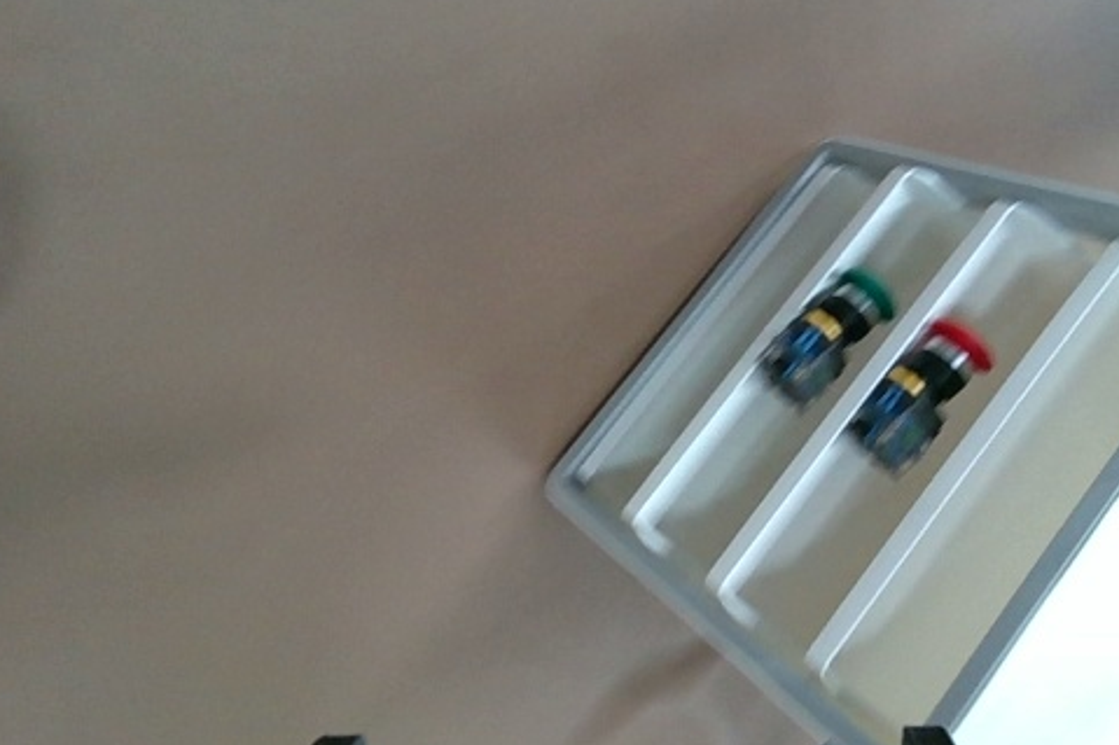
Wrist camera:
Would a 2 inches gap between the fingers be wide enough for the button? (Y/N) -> Y
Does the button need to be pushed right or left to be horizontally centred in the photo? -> left
